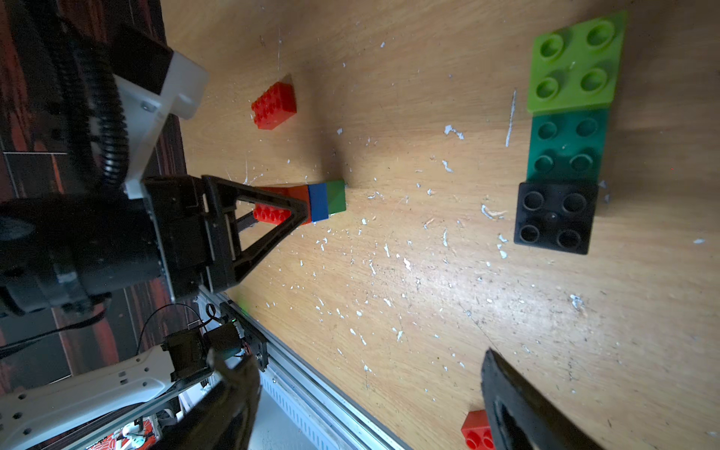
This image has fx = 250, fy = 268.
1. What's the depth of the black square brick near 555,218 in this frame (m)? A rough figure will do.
0.12 meters
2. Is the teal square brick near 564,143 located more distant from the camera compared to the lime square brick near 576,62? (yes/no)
yes
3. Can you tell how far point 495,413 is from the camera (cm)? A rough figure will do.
9 centimeters
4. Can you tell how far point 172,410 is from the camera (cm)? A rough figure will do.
7 centimeters
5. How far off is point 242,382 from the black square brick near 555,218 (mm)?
149 millimeters
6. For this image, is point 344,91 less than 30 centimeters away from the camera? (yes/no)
yes
